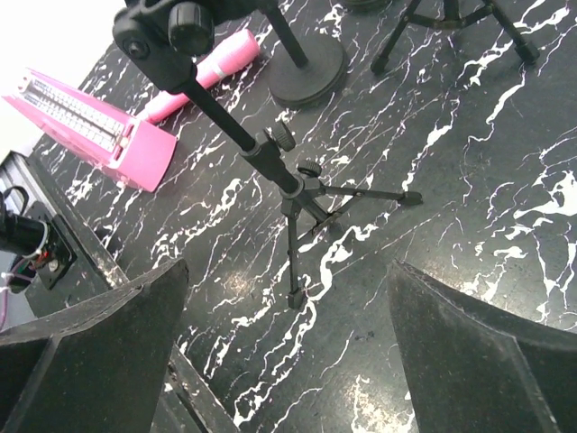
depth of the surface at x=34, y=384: 6.0 centimetres
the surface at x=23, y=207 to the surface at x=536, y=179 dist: 81.2 centimetres
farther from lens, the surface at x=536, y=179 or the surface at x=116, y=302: the surface at x=536, y=179
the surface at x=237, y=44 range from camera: 49.2 centimetres
